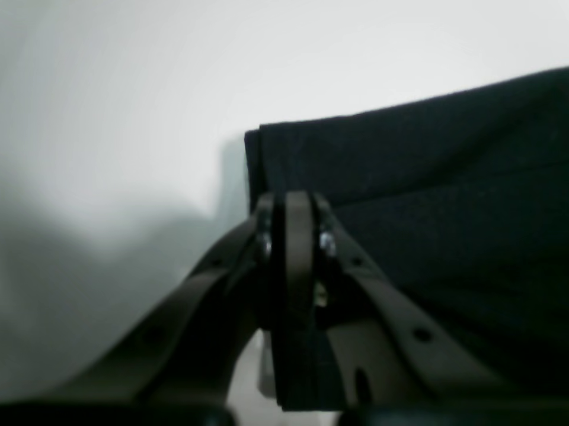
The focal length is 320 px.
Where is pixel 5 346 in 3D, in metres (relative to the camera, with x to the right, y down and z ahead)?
(-0.212, 0.102, 0.243)

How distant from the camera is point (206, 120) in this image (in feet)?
0.756

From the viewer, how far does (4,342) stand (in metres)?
0.243

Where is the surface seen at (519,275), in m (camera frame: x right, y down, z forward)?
(0.118, 0.032, 0.159)

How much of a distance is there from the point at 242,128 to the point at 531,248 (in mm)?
185

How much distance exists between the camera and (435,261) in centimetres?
16.3

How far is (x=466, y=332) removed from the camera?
159mm

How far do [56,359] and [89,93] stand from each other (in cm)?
20.1

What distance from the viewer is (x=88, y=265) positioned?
0.779 ft

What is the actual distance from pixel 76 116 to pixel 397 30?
243 millimetres

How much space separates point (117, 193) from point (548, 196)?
0.881 ft

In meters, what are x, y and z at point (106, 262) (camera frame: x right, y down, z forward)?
(-0.130, 0.036, 0.236)

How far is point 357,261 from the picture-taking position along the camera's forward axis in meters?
0.088

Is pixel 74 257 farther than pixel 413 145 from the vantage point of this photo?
Yes

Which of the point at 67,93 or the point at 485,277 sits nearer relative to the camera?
the point at 485,277

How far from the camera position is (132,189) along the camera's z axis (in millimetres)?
236

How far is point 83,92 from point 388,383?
0.943ft

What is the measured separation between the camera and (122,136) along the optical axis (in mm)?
241

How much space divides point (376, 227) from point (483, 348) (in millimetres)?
80

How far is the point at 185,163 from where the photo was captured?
23.1cm

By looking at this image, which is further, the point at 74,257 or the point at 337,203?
the point at 74,257
